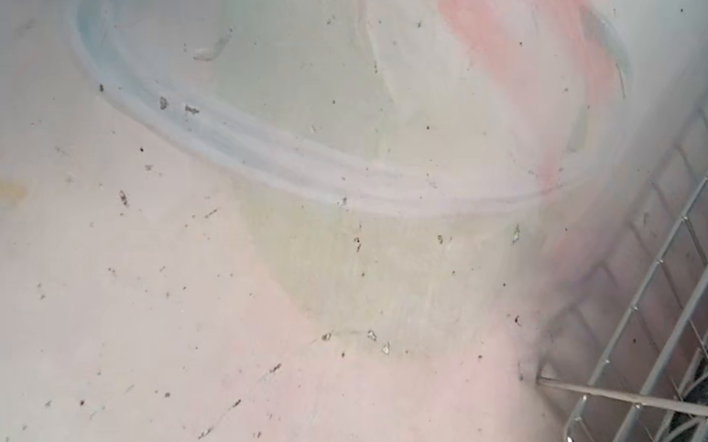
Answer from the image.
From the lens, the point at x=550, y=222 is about 30.0cm away.
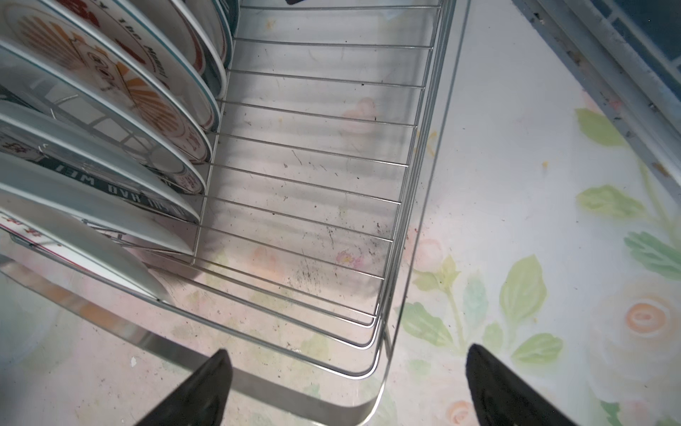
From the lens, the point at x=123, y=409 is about 30.6cm away.
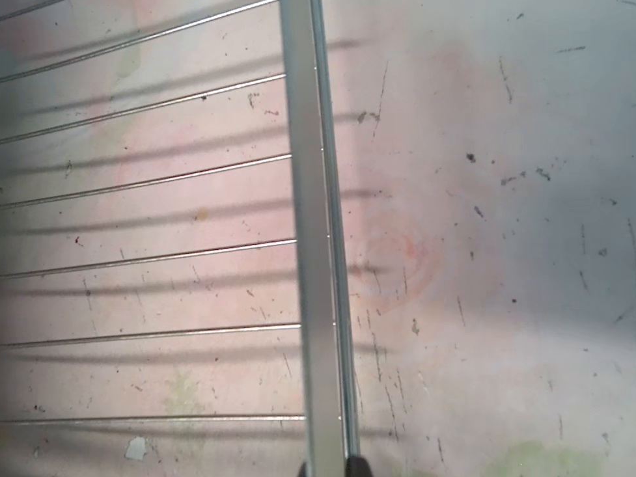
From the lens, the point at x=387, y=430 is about 17.2cm away.
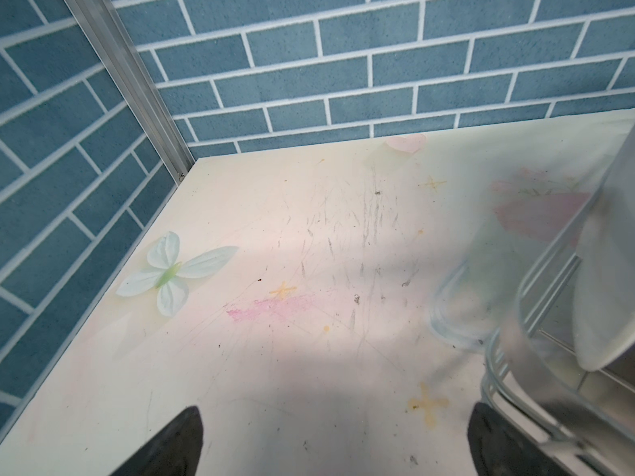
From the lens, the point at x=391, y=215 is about 27.8cm away.
